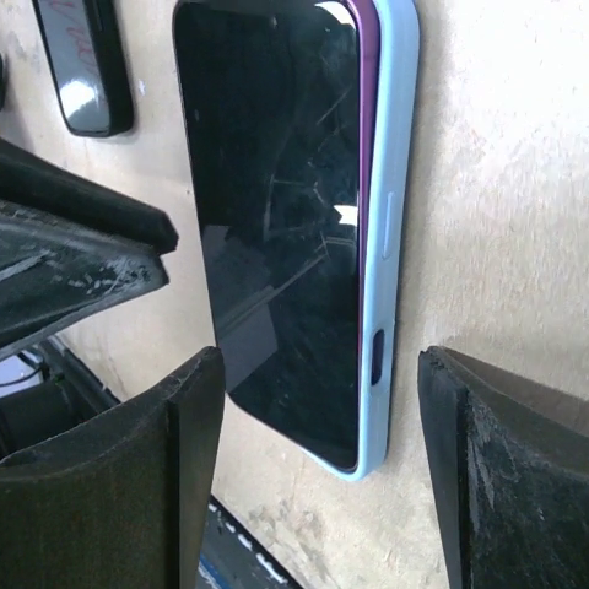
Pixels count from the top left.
Operator: In a straight line, how far is the black phone at (74, 74) from the fingertips?
Robot: 8.3in
Operator: In a straight line, how far is the light blue phone case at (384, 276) from the fingertips?
Robot: 1.1in
